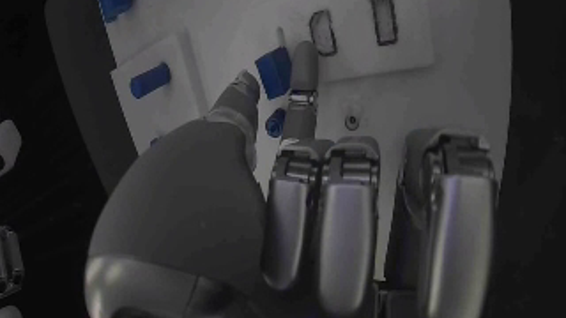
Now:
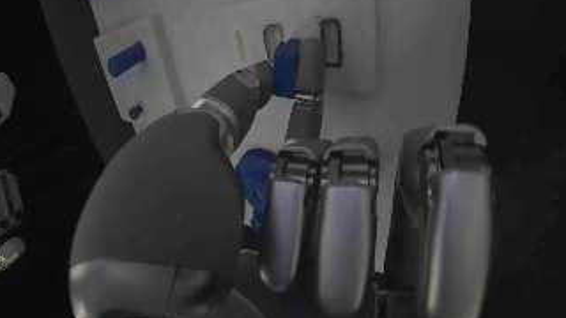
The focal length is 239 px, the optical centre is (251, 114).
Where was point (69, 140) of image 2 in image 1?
[81, 195]
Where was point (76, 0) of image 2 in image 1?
[93, 37]
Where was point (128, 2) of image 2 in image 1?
[151, 25]
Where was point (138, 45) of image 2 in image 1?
[163, 65]
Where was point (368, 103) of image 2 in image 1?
[424, 81]
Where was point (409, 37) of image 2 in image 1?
[457, 1]
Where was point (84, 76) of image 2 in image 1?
[98, 120]
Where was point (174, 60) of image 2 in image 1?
[203, 80]
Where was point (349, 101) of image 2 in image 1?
[404, 84]
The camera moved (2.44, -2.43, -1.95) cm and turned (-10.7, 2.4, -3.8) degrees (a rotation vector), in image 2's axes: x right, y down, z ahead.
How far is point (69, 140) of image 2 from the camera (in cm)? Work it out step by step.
Same point in image 1: (81, 195)
Lens distortion: too large to triangulate
Estimated depth ≈ 90.4 cm
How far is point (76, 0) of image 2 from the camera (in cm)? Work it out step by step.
Same point in image 1: (93, 37)
Lens distortion: too large to triangulate
Estimated depth ≈ 29.2 cm
